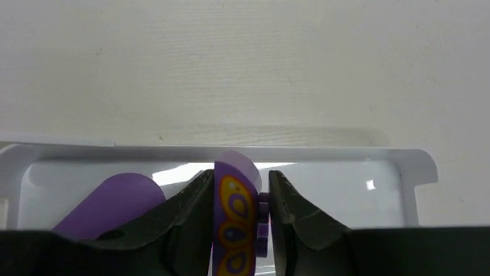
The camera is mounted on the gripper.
Prompt: Give the lateral move that would center the gripper on the white tray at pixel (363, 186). Use millimetres. Use a full sentence.
Response: With respect to the gripper tips, the lateral displacement of the white tray is 84 millimeters to the right.

Prompt: Tell me the along-axis distance from the gripper's tips to the white tray. Use millimetres. Use a full sentence.
Response: In the gripper's forward direction, the gap from the tips to the white tray measures 42 millimeters.

